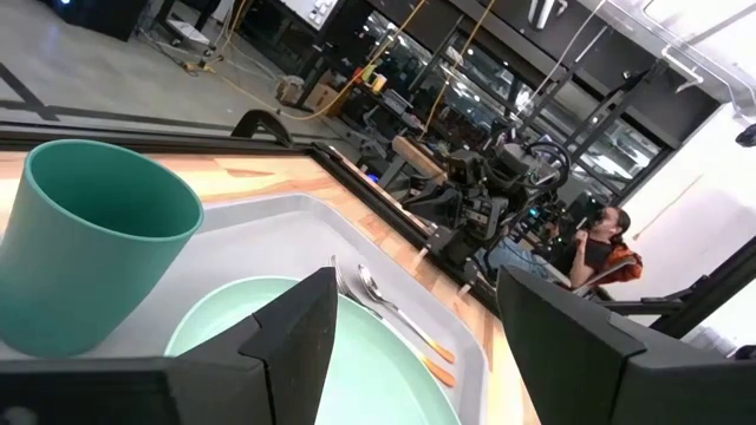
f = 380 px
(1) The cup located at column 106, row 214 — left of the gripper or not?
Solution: yes
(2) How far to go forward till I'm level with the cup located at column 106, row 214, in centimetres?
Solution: Something like 11.3 centimetres.
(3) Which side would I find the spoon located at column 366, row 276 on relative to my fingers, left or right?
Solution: For the spoon located at column 366, row 276, it's left.
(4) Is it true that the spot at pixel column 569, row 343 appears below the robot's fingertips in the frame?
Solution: Yes.
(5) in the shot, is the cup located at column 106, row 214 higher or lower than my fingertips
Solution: In the shot, the cup located at column 106, row 214 appears higher than the fingertips.
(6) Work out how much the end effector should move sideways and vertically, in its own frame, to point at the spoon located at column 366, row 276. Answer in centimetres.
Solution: Shift 3.1 centimetres to the left and 19.0 centimetres down.
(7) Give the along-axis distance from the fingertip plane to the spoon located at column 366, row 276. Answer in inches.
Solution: About 13.8 inches.
